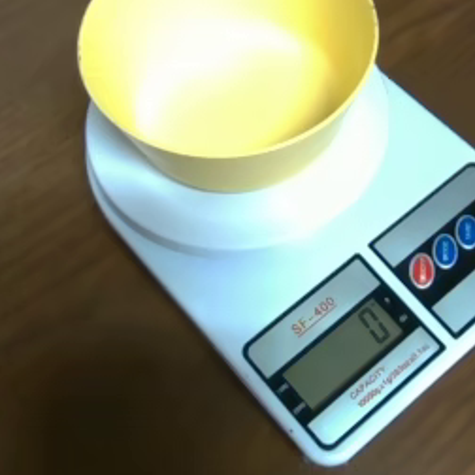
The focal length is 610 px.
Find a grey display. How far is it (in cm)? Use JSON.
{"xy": [366, 334], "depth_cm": 25.9}
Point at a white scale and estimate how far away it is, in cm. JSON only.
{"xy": [345, 272], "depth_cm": 26.7}
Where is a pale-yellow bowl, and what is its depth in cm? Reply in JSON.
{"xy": [227, 42], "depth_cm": 28.9}
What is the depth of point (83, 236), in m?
0.30
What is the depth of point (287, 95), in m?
0.28
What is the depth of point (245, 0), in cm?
28.5
